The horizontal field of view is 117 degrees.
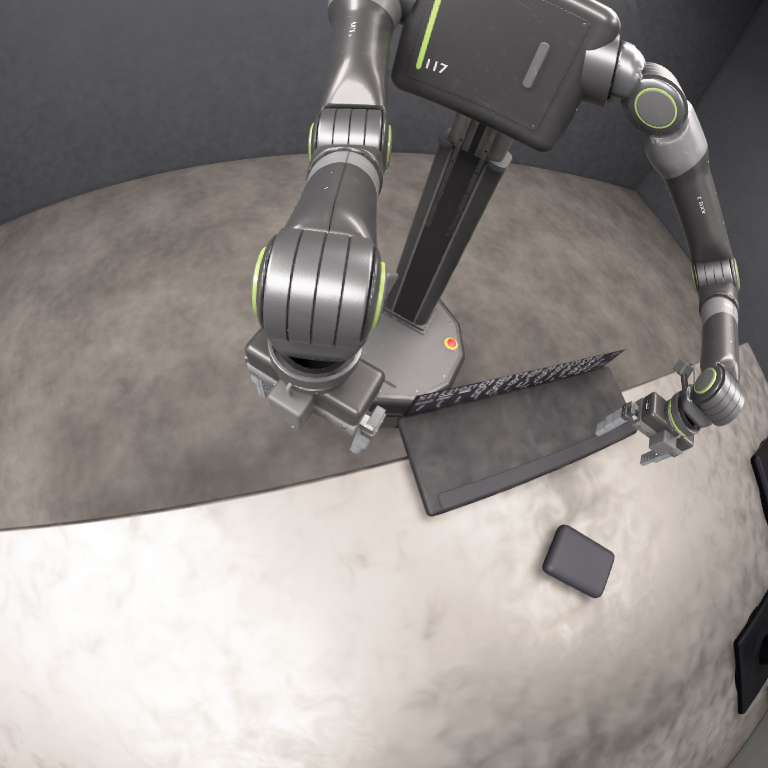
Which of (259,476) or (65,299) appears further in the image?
(65,299)

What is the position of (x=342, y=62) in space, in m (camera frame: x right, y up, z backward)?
(-0.051, 0.393, -0.339)

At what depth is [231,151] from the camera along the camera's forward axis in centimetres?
185.2

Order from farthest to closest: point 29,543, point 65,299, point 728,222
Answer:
point 728,222 → point 65,299 → point 29,543

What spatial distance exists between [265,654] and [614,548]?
603 mm

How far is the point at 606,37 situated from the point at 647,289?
8.296ft

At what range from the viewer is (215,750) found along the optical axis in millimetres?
305

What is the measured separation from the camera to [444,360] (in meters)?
1.231

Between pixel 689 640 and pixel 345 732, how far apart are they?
725 millimetres

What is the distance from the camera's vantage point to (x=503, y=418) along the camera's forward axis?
600 millimetres

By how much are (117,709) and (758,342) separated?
166.78 inches

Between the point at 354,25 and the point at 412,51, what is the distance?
0.116 m

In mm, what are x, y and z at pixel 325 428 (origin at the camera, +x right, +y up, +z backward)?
(-209, -159, -1322)

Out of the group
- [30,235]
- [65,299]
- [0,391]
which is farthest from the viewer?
[30,235]

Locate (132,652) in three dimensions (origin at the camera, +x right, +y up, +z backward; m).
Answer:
(-0.352, -0.376, -0.346)

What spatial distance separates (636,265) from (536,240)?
98.5 cm

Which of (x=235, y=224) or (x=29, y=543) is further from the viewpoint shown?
(x=235, y=224)

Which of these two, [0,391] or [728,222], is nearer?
[0,391]

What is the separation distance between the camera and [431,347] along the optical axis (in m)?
1.243

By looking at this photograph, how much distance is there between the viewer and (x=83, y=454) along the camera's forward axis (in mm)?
1072

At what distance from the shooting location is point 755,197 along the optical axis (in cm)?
179.4

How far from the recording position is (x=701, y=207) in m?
0.389

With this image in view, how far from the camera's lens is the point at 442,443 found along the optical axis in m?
0.560
